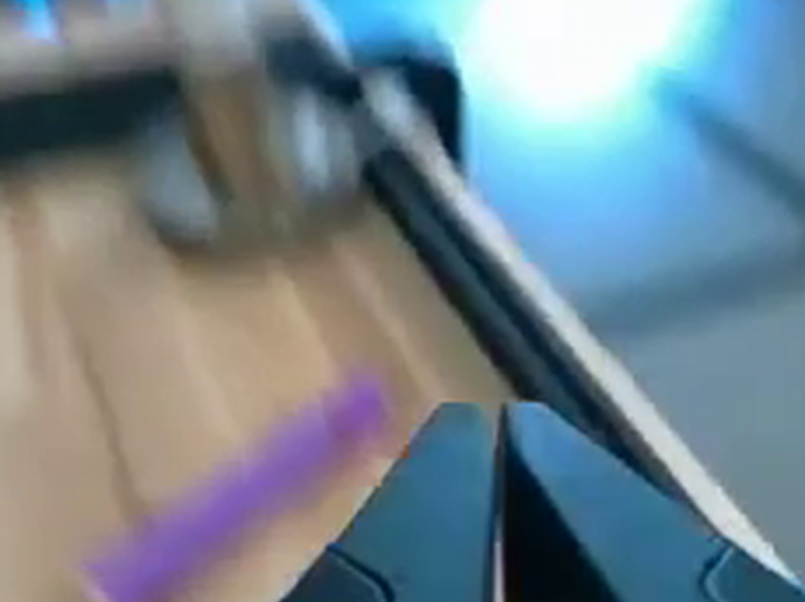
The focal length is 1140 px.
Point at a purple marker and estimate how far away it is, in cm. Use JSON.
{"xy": [155, 558], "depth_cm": 34.0}
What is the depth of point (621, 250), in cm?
187.8
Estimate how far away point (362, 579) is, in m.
0.070
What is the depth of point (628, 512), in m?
0.081
